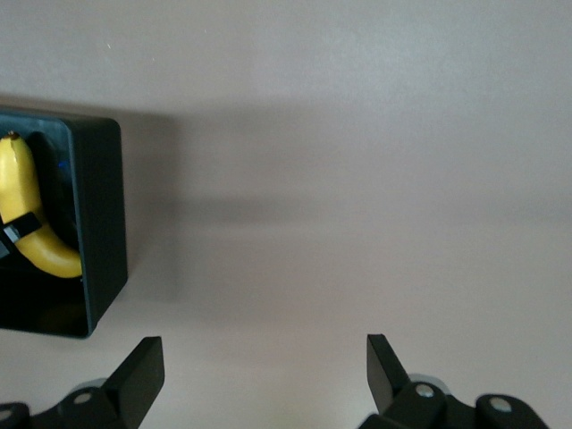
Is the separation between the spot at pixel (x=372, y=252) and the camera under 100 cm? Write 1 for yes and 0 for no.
1
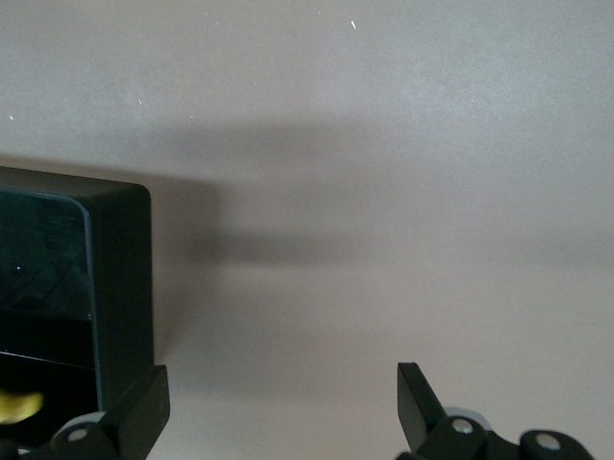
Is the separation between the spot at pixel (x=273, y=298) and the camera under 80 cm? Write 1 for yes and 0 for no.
1
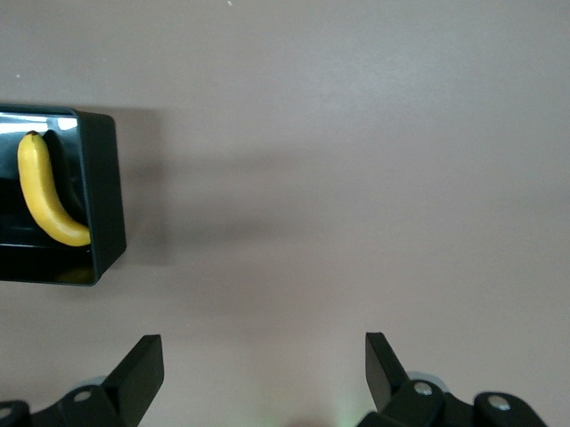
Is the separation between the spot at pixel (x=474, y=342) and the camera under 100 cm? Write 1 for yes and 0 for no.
1
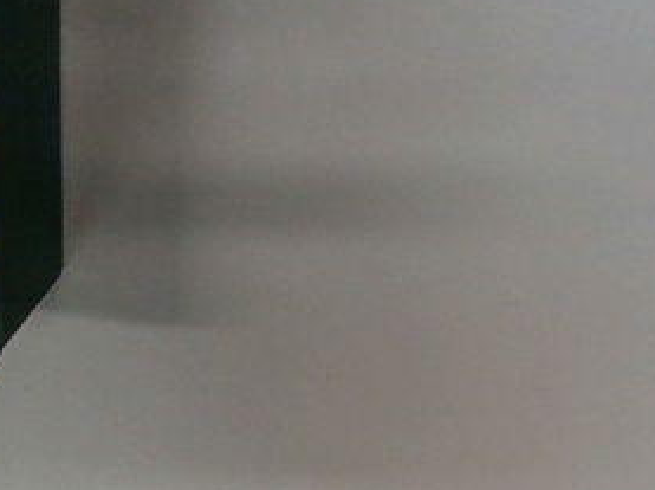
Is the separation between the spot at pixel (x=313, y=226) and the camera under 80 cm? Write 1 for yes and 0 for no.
1
